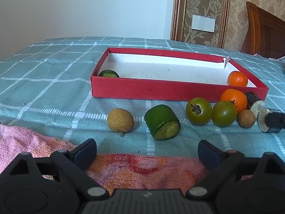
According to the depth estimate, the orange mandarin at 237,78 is 12.2 inches from the camera.
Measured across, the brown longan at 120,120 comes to 1.2 inches.
